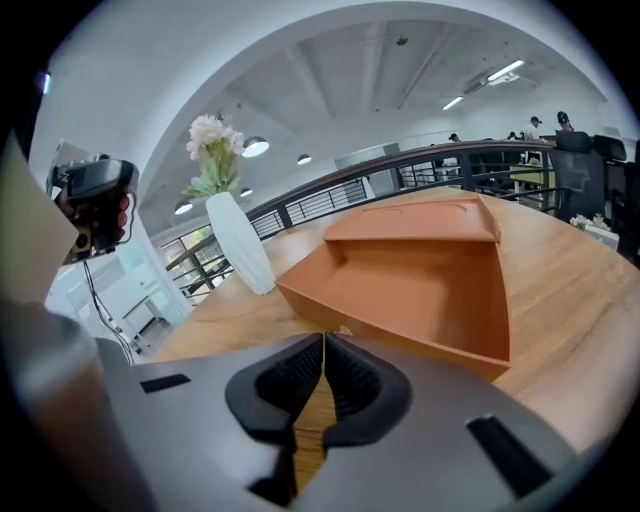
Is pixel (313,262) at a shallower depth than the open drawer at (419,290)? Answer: No.
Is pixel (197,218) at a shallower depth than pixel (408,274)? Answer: No.
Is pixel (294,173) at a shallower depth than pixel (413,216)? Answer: No.
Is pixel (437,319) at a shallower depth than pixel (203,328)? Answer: Yes.
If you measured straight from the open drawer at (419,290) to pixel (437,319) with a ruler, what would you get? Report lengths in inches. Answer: About 2.0in.
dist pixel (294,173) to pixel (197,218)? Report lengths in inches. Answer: About 168.8in.
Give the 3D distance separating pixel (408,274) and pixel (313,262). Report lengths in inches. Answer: About 6.0in.
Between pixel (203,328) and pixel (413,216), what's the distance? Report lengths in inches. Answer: About 18.6in.
